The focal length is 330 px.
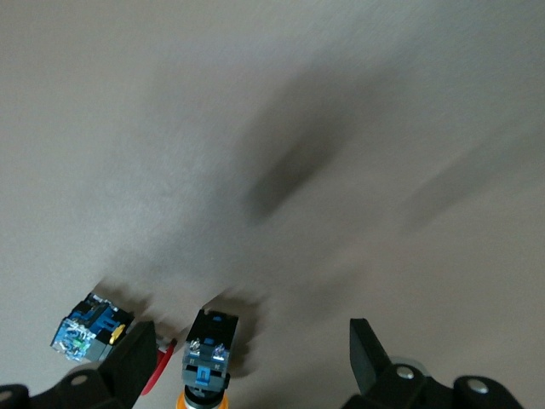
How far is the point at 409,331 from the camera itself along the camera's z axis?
228 mm

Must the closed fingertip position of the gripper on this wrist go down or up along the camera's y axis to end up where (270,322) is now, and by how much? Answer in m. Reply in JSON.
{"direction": "down", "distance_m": 0.025}

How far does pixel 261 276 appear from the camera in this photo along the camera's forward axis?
0.723ft

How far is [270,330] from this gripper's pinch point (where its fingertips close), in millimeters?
84

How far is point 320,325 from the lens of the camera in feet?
0.768

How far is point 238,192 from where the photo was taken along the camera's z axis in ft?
0.639

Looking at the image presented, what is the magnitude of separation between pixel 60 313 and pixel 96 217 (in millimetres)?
104

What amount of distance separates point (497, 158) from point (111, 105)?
20.8 centimetres

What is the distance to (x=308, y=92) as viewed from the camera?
6.53 inches

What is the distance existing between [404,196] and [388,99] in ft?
0.180

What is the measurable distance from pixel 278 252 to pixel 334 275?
0.039 meters

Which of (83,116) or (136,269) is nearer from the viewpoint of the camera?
(83,116)

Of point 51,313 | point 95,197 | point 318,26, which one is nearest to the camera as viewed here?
point 318,26

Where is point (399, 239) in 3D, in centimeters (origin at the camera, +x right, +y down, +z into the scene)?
(7.5, 2.0, 19.7)

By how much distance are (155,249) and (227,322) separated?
7.2 centimetres

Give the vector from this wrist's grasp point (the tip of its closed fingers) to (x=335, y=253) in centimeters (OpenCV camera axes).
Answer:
(4.9, -3.0, 4.3)

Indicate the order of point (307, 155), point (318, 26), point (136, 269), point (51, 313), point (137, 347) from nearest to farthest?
1. point (137, 347)
2. point (318, 26)
3. point (307, 155)
4. point (136, 269)
5. point (51, 313)

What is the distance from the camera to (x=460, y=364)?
237mm

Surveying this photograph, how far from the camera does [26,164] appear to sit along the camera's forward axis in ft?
0.661

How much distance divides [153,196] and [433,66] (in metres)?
0.168

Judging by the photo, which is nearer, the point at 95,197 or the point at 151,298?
the point at 95,197

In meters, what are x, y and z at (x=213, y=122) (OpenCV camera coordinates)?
(-0.033, -0.045, 0.178)

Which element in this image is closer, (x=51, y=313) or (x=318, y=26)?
(x=318, y=26)

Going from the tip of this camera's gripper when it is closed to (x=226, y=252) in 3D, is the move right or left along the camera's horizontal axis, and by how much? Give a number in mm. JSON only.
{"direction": "left", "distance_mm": 21}

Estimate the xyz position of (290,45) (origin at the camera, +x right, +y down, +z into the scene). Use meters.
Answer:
(0.008, -0.077, 0.157)

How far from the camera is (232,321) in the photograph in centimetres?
23.3

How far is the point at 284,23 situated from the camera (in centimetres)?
15.3
